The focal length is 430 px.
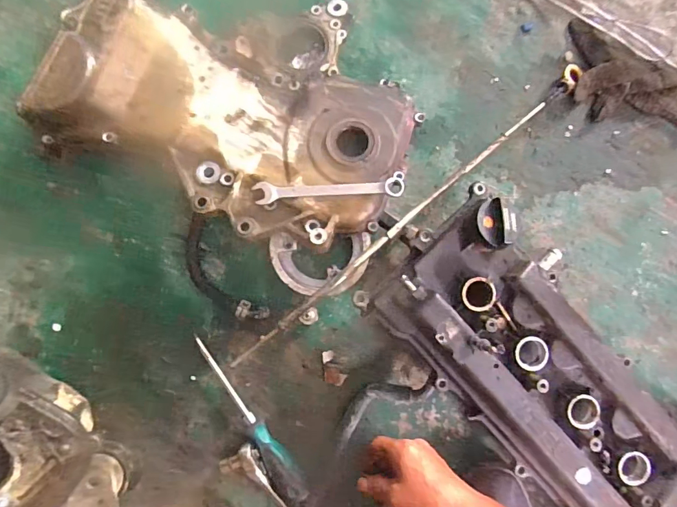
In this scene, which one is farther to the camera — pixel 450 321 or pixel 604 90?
pixel 604 90

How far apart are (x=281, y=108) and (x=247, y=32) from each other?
0.418 feet

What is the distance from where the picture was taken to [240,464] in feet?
1.692

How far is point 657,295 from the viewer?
0.536 meters

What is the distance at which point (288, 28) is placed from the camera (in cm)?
55.5

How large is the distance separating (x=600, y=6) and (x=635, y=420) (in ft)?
1.721

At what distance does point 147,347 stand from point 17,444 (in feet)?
0.524

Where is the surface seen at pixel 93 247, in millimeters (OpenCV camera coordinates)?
(-303, -7, 558)

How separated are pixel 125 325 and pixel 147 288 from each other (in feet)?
0.179

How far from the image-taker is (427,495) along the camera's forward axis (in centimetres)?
38.7

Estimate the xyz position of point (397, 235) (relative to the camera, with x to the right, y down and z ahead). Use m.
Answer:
(0.070, -0.021, 0.511)

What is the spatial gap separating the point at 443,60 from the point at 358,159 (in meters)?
0.193

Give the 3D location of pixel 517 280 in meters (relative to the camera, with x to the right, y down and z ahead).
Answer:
(0.193, 0.029, 0.458)

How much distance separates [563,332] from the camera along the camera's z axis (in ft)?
1.497

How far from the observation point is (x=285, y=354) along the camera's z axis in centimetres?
55.3

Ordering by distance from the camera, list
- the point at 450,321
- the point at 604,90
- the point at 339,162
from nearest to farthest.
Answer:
the point at 450,321
the point at 339,162
the point at 604,90

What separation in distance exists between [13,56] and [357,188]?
486 millimetres

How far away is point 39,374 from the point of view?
52.7 cm

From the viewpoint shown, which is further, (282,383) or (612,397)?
(282,383)

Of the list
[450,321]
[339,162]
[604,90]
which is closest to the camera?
[450,321]

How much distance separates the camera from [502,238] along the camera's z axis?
1.439 ft

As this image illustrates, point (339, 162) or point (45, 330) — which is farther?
point (45, 330)

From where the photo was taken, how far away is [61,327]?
1.822 ft
